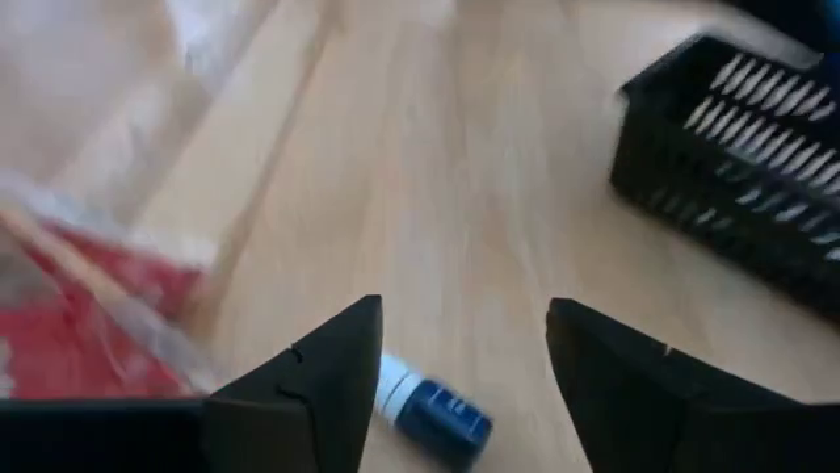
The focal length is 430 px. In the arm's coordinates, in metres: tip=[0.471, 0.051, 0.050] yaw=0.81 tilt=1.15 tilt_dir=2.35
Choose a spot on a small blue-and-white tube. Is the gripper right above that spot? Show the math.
Small blue-and-white tube: pixel (427, 404)
Spot straight below the gripper: (445, 390)
Error right in the image ~ -0.007 m
Error up in the image ~ -0.012 m
Image right, in the arm's axes = (cos(yaw), sin(yaw)) = (cos(0.81), sin(0.81)) = (0.689, 0.724)
Image up, in the arm's axes = (-sin(yaw), cos(yaw)) = (-0.724, 0.689)
Move = error right * image right + error up * image up = -0.007 * (0.689, 0.724) + (-0.012) * (-0.724, 0.689) = (0.004, -0.013) m
Goal = tip + move = (0.471, 0.051) + (0.004, -0.013) = (0.475, 0.038) m
Distance to move = sqrt(0.004**2 + (-0.013)**2) = 0.014 m
Lined up (within 0.02 m)? 0.014 < 0.02, so yes
